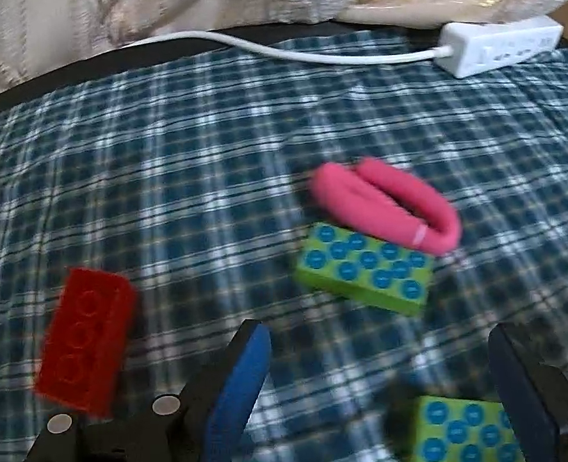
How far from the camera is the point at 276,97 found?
0.284 metres

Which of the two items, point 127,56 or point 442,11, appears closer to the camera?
point 442,11

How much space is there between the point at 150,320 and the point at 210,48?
0.831 feet

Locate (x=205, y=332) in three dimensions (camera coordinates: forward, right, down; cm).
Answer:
(17.7, -3.8, 4.6)

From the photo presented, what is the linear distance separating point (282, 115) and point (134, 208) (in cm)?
12.0

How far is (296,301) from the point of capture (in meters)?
0.185

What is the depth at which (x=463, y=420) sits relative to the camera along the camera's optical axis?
131 millimetres

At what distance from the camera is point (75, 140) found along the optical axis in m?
0.263

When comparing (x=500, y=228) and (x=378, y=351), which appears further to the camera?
(x=500, y=228)

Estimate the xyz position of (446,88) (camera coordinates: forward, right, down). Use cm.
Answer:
(29.3, 13.1, -12.0)

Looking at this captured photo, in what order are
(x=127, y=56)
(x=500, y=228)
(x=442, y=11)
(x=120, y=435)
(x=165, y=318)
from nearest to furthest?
1. (x=120, y=435)
2. (x=165, y=318)
3. (x=500, y=228)
4. (x=442, y=11)
5. (x=127, y=56)

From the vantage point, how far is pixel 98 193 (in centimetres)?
23.2

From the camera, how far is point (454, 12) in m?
0.282

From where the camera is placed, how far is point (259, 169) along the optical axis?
0.238 metres

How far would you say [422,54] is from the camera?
0.936ft

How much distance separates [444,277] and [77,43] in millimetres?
375

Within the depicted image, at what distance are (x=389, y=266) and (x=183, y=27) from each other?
1.008ft

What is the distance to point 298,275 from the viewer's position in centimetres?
18.6

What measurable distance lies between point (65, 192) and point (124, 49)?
0.183 metres

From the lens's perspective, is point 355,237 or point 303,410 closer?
point 303,410

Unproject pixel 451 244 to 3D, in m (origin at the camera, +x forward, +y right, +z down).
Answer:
(0.185, 0.083, 0.007)

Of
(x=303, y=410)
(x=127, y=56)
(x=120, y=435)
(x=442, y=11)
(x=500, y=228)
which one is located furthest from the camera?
(x=127, y=56)

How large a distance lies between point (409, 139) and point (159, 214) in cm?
16.8
